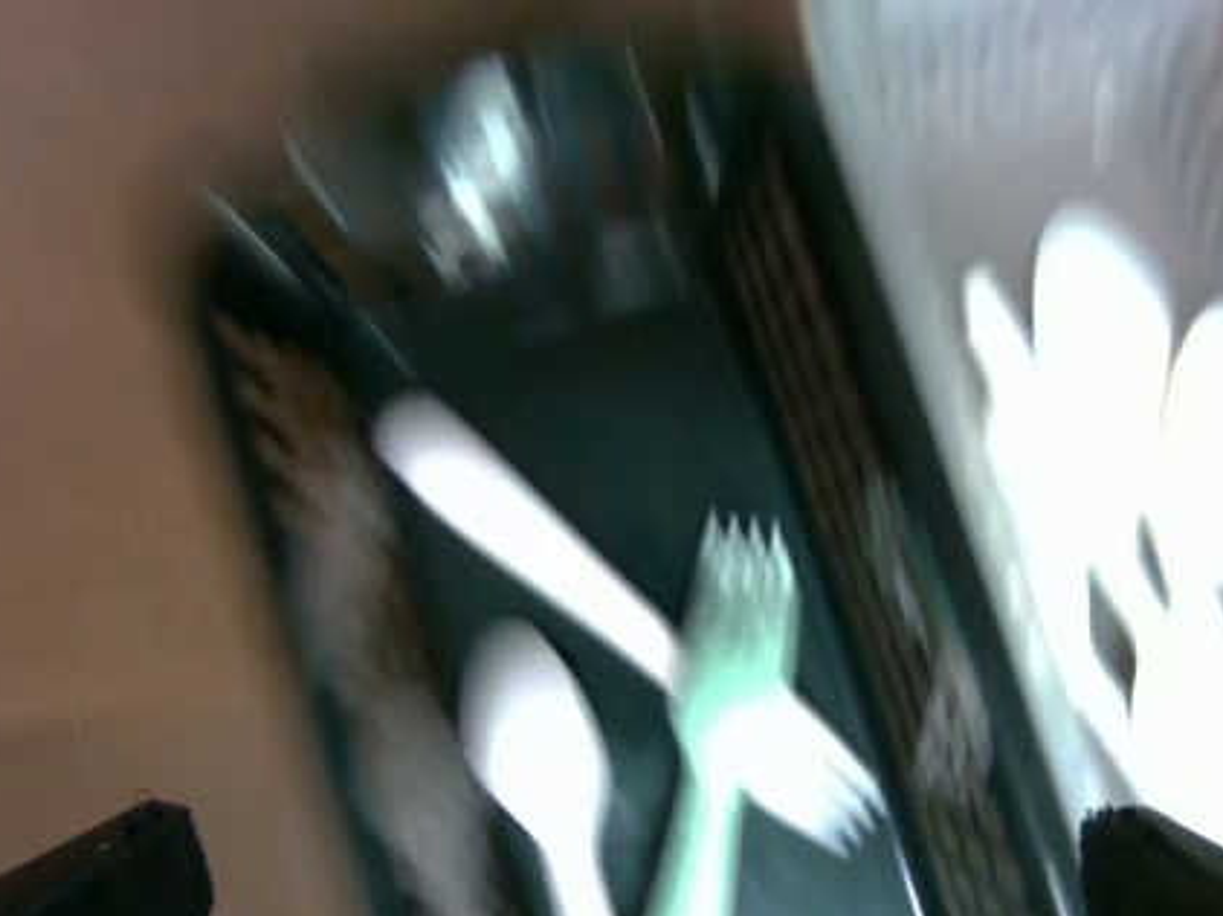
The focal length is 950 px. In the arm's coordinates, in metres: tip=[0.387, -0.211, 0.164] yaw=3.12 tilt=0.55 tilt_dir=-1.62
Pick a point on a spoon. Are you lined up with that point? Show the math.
Spoon: at (543, 760)
Going straight down, the gripper lands at: (616, 704)
Error right in the picture ~ -0.020 m
Error up in the picture ~ -0.014 m
Picture right, in the arm's axes = (cos(yaw), sin(yaw)) = (cos(3.12), sin(3.12)) = (-1.000, 0.022)
Picture up, in the arm's axes = (-sin(yaw), cos(yaw)) = (-0.022, -1.000)
Move = error right * picture right + error up * picture up = -0.020 * (-1.000, 0.022) + (-0.014) * (-0.022, -1.000) = (0.020, 0.014) m
Target = tip + move = (0.387, -0.211) + (0.020, 0.014) = (0.407, -0.197) m
Length of the move = sqrt(0.020**2 + 0.014**2) = 0.024 m
Lined up (within 0.02 m)? 0.024 >= 0.02, so no
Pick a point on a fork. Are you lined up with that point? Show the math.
Fork: at (720, 737)
Going straight down, the gripper lands at: (616, 704)
Error right in the picture ~ 0.027 m
Error up in the picture ~ -0.008 m
Picture right, in the arm's axes = (cos(yaw), sin(yaw)) = (cos(3.12), sin(3.12)) = (-1.000, 0.022)
Picture up, in the arm's axes = (-sin(yaw), cos(yaw)) = (-0.022, -1.000)
Move = error right * picture right + error up * picture up = 0.027 * (-1.000, 0.022) + (-0.008) * (-0.022, -1.000) = (-0.027, 0.009) m
Target = tip + move = (0.387, -0.211) + (-0.027, 0.009) = (0.360, -0.202) m
Length of the move = sqrt((-0.027)**2 + 0.009**2) = 0.028 m
Lined up (within 0.02 m)? 0.028 >= 0.02, so no
